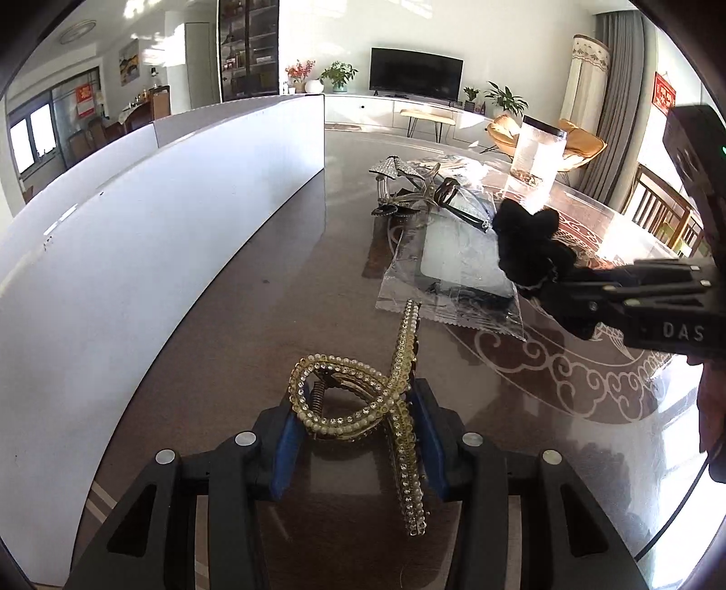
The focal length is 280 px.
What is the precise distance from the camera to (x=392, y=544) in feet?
0.286

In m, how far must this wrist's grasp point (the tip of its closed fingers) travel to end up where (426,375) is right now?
0.040

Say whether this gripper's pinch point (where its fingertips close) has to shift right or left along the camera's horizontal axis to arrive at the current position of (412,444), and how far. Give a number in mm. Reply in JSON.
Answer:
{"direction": "right", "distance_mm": 22}

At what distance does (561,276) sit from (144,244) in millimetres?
231

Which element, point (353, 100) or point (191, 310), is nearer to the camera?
point (191, 310)

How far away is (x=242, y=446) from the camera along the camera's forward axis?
0.239 feet

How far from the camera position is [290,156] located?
235 mm

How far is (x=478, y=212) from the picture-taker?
8.16 inches

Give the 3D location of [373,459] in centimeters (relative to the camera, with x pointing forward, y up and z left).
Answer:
(11.3, -6.4, -0.8)

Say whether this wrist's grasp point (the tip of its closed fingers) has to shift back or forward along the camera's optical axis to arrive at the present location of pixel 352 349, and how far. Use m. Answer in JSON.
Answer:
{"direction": "forward", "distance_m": 0.021}

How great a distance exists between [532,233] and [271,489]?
0.546 feet

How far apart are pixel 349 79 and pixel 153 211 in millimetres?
3047

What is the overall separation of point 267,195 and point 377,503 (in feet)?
0.782

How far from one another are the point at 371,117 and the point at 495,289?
9.234ft

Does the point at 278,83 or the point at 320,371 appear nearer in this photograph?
the point at 320,371

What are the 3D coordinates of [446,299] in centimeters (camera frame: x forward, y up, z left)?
(17.8, 1.0, -6.0)

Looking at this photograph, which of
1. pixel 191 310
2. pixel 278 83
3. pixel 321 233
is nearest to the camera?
pixel 191 310

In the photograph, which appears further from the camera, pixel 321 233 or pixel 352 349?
pixel 321 233

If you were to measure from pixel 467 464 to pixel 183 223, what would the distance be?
17.8 cm

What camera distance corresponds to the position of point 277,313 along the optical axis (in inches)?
6.51

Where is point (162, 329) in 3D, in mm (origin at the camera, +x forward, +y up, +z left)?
(139, -9, 116)

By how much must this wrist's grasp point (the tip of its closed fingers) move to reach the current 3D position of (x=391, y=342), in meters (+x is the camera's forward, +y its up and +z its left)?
(0.025, 0.019, -0.020)

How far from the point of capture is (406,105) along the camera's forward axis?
80.78 inches

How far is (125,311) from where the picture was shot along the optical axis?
4.22 inches

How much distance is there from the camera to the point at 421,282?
0.611ft

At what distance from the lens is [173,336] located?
5.88 inches

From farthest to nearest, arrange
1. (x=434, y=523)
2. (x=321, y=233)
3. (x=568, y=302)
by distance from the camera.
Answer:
(x=321, y=233) → (x=568, y=302) → (x=434, y=523)
